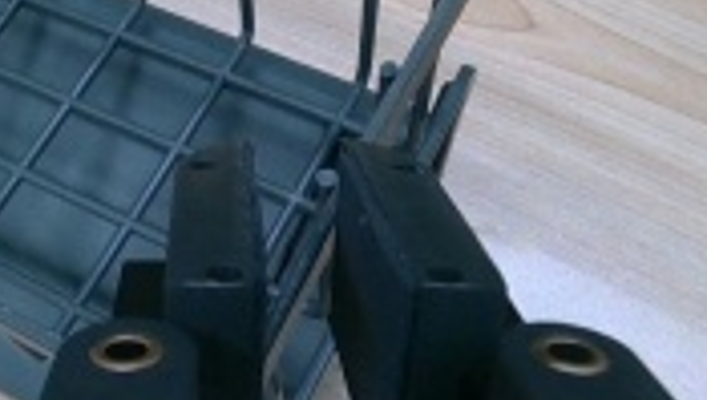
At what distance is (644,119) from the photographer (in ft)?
0.78

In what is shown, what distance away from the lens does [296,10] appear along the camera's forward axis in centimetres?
25.1

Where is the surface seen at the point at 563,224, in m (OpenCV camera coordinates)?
(0.050, 0.006, 0.223)

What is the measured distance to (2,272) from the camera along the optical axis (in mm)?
192

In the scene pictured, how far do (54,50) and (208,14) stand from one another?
50 mm

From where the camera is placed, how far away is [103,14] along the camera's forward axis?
219 millimetres

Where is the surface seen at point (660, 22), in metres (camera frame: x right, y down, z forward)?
(0.081, -0.048, 0.251)

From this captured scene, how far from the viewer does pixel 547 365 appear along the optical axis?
74 millimetres

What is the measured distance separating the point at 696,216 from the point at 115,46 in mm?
147

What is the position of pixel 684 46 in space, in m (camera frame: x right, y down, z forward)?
(0.086, -0.041, 0.248)

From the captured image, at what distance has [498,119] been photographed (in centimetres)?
23.6

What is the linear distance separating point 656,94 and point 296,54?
3.71 inches

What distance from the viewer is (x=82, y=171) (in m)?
0.20

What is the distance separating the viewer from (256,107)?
0.689 ft

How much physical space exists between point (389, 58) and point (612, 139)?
0.201 ft

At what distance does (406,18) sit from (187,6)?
0.06 metres

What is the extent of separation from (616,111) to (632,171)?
18 mm

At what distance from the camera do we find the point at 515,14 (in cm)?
25.2
